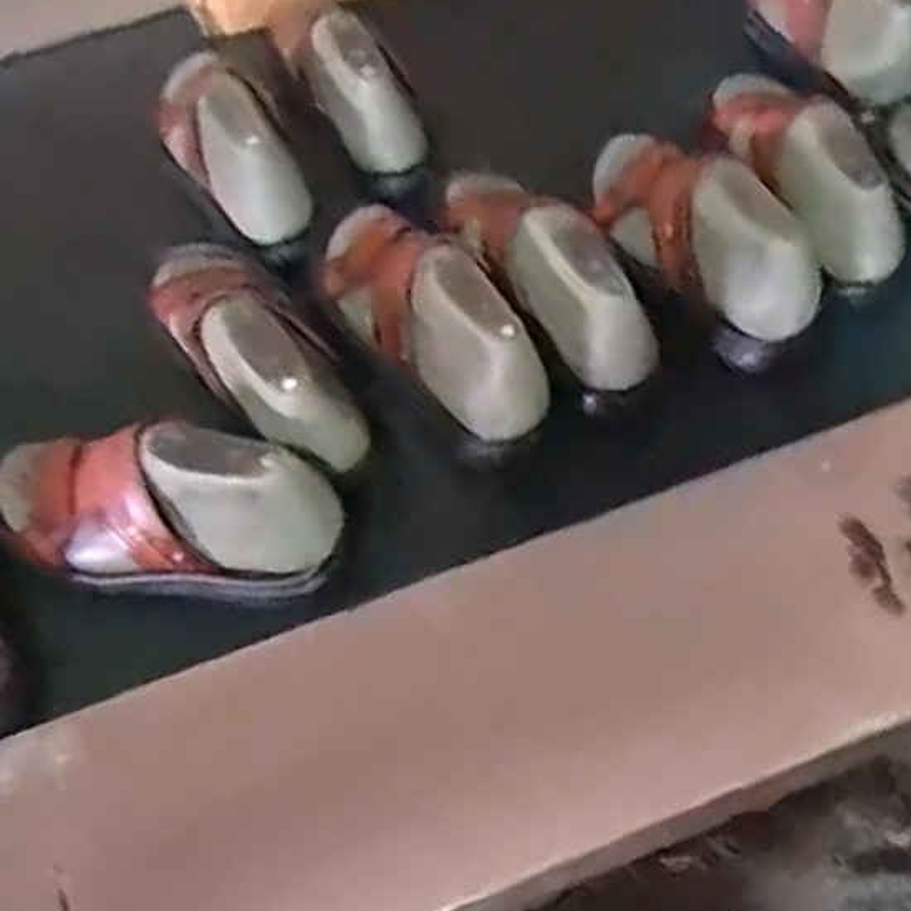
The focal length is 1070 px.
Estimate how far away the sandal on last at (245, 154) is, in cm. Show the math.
Endpoints: (170, 71), (305, 236)
Physical span ≈ 17.7 cm
Apparent span = √((305 - 170)² + (236 - 71)²) = 213 px
Distance = focal length × physical span / apparent span = 1070 × 17.7 / 213 = 88.9 cm
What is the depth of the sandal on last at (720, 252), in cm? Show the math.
Endpoints: (614, 137), (803, 333)
Physical span ≈ 21.2 cm
Apparent span = √((803 - 614)² + (333 - 137)²) = 272 px
Distance = focal length × physical span / apparent span = 1070 × 21.2 / 272 = 83.4 cm
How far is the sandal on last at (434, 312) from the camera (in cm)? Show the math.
Endpoints: (336, 228), (547, 414)
Physical span ≈ 20.9 cm
Apparent span = √((547 - 336)² + (414 - 228)²) = 281 px
Distance = focal length × physical span / apparent span = 1070 × 20.9 / 281 = 79.6 cm
